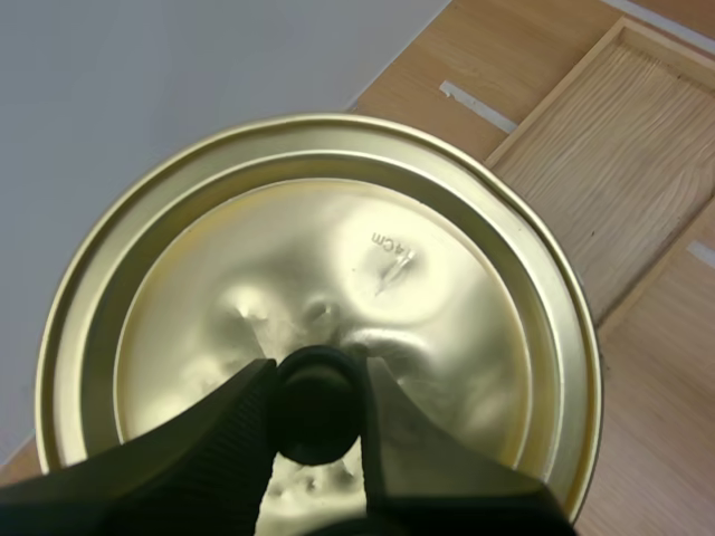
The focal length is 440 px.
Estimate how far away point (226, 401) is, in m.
0.096
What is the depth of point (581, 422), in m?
0.131
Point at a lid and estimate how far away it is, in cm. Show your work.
Pixel: (349, 233)
Opposite edges: (63, 280), (592, 328)
Size in the image = √((592 − 63)² + (328 − 280)²) = 531 px
True size ≈ 16.3 cm
Distance from the camera = focal length × true size / size in the image = 440 × 16.3 / 531 = 13.5 cm
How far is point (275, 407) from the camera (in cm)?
11.6
